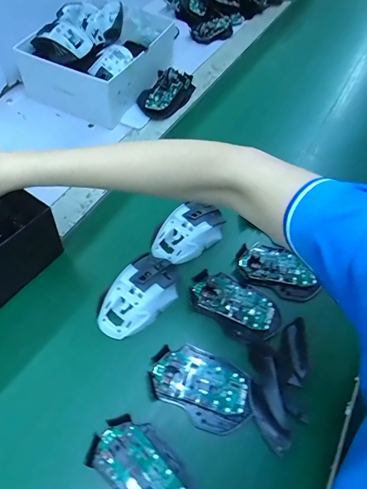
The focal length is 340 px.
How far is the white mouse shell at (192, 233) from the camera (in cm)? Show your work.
Endpoints: (154, 256), (218, 209)
True size ≈ 10.9 cm
Size in the image = sqrt((218 - 154)^2 + (256 - 209)^2) = 79 px
Depth = focal length * true size / size in the image = 340 * 10.9 / 79 = 46.9 cm
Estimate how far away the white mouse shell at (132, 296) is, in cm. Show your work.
Endpoints: (100, 331), (171, 264)
True size ≈ 11.8 cm
Size in the image = sqrt((171 - 100)^2 + (331 - 264)^2) = 98 px
Depth = focal length * true size / size in the image = 340 * 11.8 / 98 = 40.9 cm
